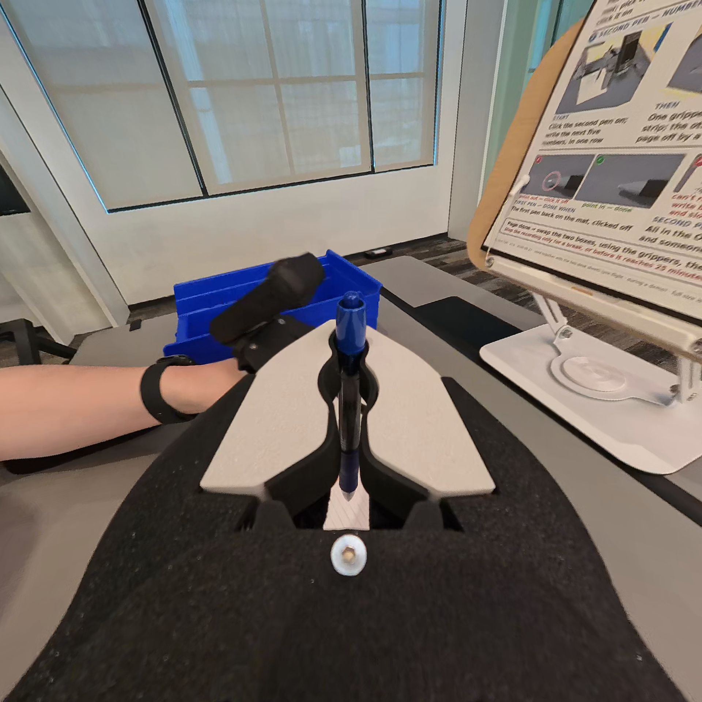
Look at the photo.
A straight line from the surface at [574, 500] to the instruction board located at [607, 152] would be 11.8 inches long.
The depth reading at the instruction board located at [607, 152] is 9.9 inches.
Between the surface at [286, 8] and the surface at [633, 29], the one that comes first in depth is the surface at [633, 29].
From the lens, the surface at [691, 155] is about 8.2 inches away.
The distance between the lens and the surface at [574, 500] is 9.9 inches.
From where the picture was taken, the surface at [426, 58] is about 103.0 inches away.
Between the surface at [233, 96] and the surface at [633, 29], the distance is 110.9 inches.
